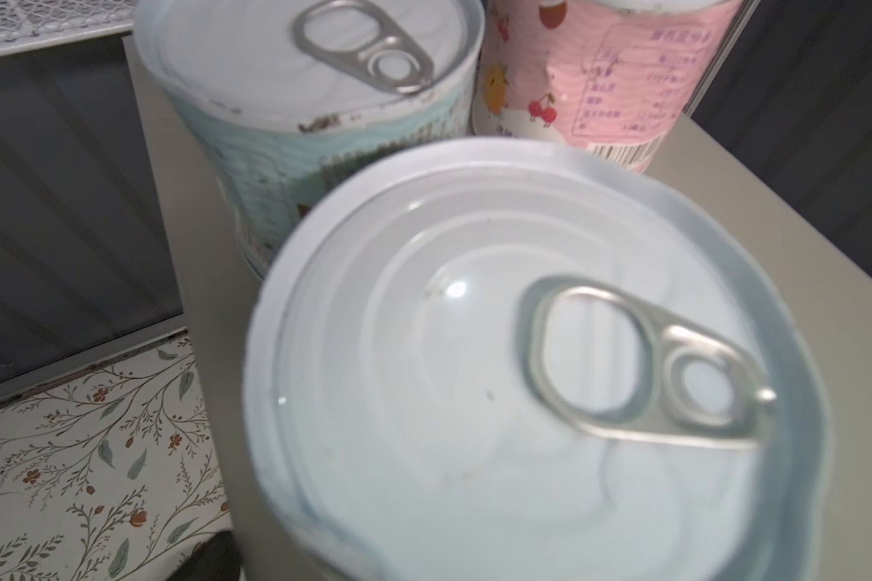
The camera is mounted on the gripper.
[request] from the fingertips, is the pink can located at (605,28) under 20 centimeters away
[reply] yep
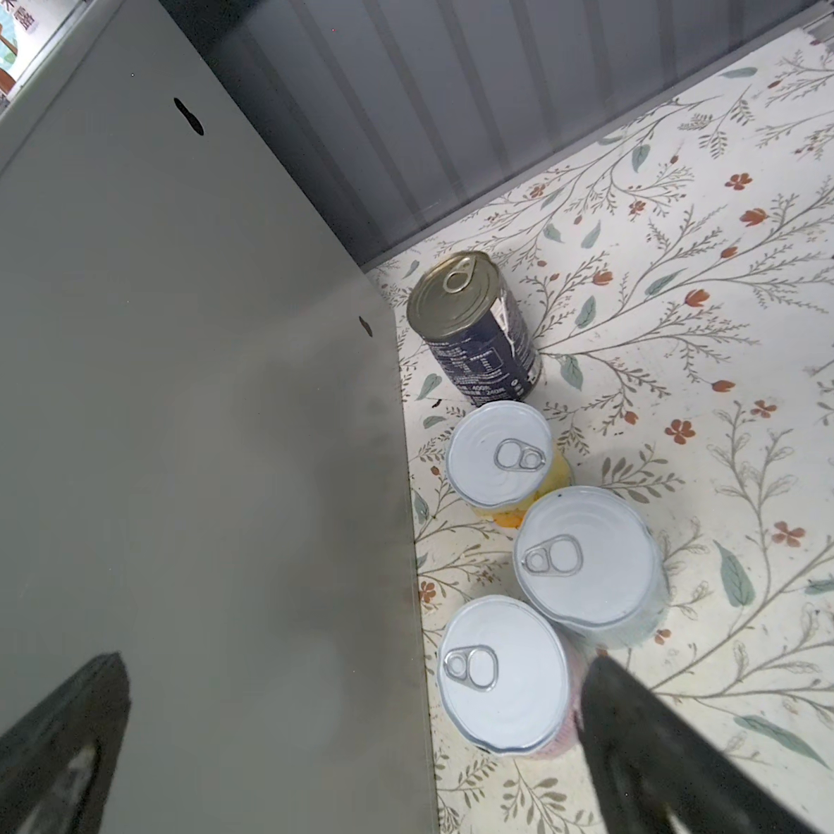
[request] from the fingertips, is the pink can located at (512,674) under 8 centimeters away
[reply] nope
